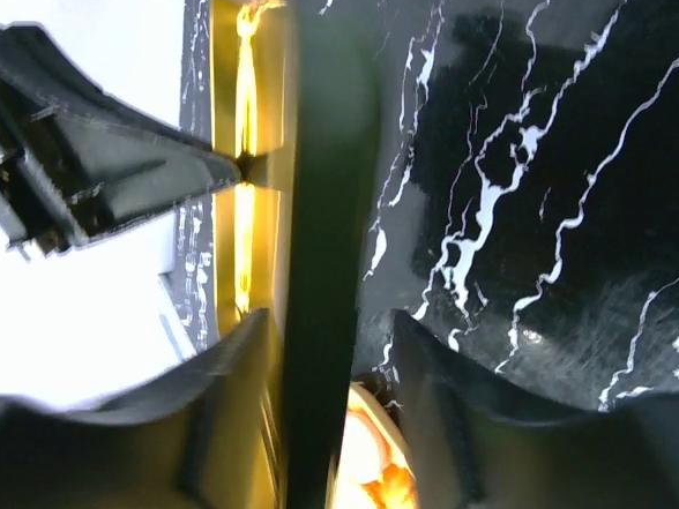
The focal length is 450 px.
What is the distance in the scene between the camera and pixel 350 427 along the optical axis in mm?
293

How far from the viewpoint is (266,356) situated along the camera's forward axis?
5.40 inches

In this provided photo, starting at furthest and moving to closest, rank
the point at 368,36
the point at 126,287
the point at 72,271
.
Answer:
1. the point at 126,287
2. the point at 72,271
3. the point at 368,36

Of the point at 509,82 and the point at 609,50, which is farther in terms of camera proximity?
the point at 509,82

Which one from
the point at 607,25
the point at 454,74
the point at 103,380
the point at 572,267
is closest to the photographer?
the point at 607,25

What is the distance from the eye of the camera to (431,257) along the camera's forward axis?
0.232 metres

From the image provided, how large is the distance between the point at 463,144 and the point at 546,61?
0.048 meters

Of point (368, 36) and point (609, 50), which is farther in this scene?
point (368, 36)

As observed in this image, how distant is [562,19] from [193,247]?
1.534ft

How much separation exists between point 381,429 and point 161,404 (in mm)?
222

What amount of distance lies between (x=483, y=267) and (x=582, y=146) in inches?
2.62

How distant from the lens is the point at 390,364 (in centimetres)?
27.4

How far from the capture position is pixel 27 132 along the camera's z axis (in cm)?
19.2

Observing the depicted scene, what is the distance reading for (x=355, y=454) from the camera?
291 mm

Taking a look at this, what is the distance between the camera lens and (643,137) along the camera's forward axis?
14.7 cm

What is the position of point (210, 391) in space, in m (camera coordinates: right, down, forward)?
(-0.023, 0.025, 0.080)

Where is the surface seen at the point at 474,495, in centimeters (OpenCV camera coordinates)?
(1.9, 3.4, 6.4)

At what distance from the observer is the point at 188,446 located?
0.067 meters

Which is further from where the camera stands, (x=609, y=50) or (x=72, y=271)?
(x=72, y=271)

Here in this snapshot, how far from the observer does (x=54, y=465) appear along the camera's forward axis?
0.134 feet

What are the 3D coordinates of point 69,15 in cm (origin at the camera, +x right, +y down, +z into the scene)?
(-27.0, -23.9, 44.6)

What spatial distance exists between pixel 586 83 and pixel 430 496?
0.145 m

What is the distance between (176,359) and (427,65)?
2.100ft
